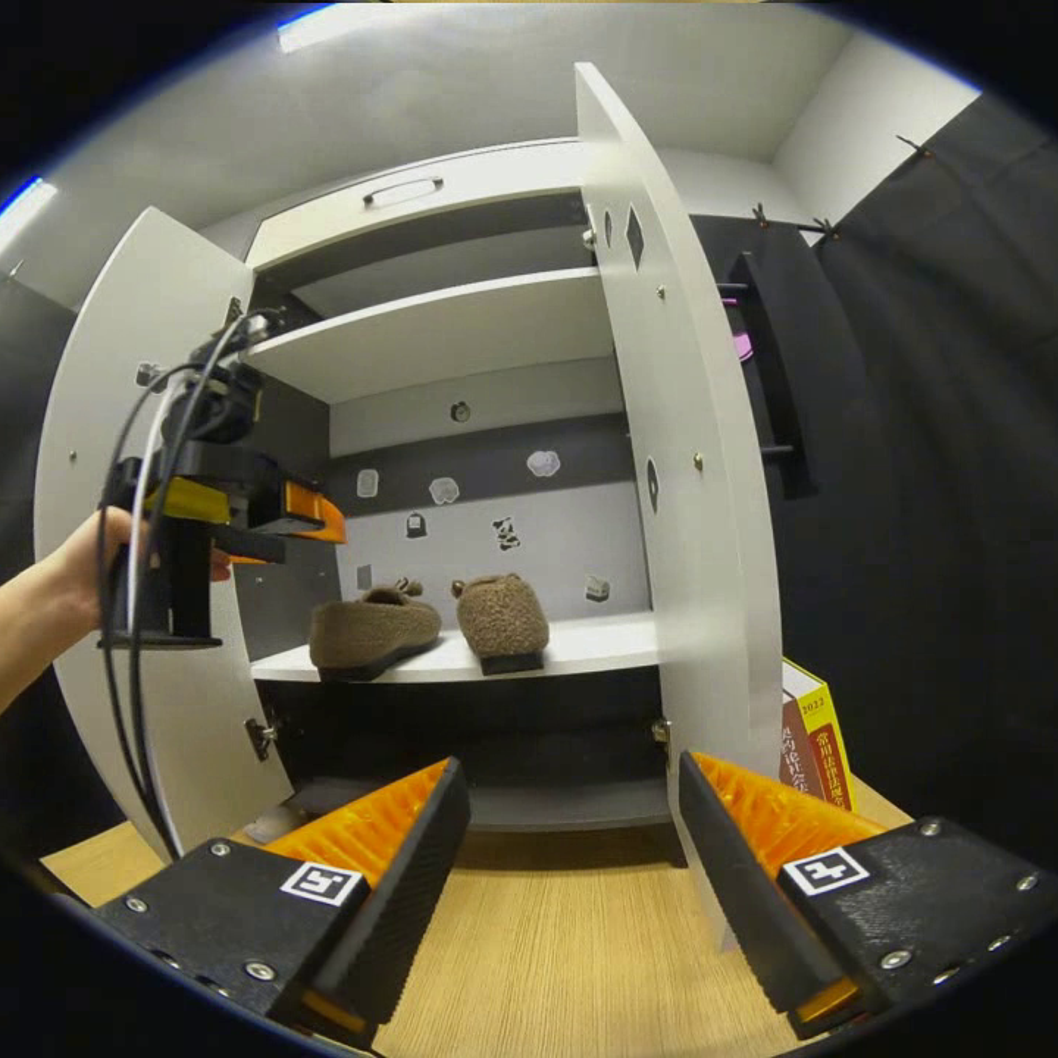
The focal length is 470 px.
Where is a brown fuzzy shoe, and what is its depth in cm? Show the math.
Pixel: (497, 607)
Edge pixels: (462, 630), (542, 617)
Size in the image = sqrt((542 - 462)^2 + (630 - 617)^2) = 81 px
Real size: about 7.0 cm
Depth = focal length * real size / size in the image = 470 * 7.0 / 81 = 40.6 cm
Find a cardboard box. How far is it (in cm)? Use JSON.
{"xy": [817, 773], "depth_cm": 39.7}
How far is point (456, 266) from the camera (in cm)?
56.5
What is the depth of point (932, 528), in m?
0.69
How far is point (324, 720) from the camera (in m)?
0.60
